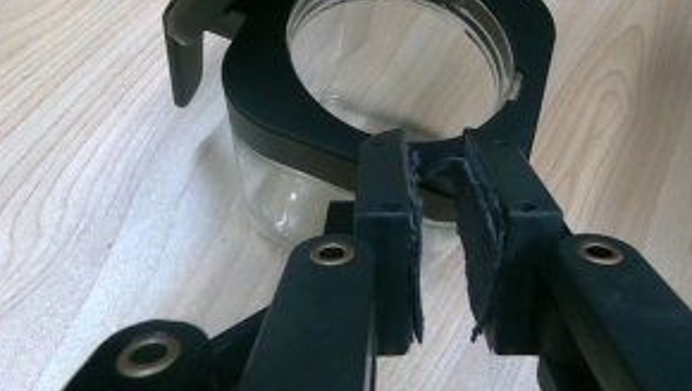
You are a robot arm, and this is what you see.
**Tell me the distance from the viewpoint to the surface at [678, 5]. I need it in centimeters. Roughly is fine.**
26 centimeters

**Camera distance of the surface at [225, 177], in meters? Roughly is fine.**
0.20 meters

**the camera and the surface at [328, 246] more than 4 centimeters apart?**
yes

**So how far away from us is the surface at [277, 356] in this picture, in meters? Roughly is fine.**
0.06 meters

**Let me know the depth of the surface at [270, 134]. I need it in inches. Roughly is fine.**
5 inches

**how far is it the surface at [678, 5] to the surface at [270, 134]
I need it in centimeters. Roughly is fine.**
26 centimeters

